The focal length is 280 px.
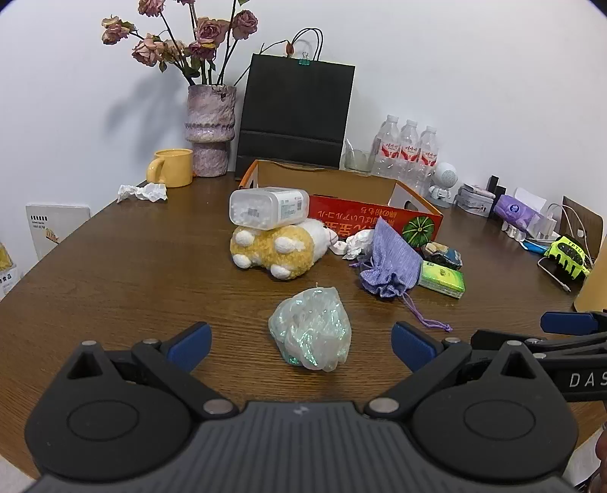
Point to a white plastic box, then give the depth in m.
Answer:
(269, 209), 0.299 m

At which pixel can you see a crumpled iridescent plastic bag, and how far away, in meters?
(311, 330), 0.205 meters

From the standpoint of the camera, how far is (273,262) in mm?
320

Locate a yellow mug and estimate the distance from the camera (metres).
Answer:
(173, 167), 0.567 metres

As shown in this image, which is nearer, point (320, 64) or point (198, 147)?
point (320, 64)

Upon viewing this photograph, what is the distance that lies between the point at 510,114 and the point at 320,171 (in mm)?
746

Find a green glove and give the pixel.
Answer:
(565, 256)

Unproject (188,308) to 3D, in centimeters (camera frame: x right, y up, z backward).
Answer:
(-11.7, -5.6, -27.1)

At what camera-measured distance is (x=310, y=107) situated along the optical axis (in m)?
0.61

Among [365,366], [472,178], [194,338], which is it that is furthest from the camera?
[472,178]

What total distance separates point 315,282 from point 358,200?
14.12 inches

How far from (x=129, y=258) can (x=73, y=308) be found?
113 millimetres

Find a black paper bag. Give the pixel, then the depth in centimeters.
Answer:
[296, 114], 62.2 centimeters

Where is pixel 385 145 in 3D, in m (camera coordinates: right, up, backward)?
(0.226, 0.297, -0.714)

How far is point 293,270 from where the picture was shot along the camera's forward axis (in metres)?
0.32

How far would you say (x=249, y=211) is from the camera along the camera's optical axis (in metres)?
0.31

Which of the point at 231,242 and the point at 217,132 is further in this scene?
the point at 217,132

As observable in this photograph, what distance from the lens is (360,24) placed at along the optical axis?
23.18 inches

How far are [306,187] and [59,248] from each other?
0.51m

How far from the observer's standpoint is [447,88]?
2.212 feet

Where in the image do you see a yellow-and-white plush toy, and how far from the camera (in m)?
(277, 247), 0.308 m

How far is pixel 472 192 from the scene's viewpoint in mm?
763

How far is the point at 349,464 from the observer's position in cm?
4.1
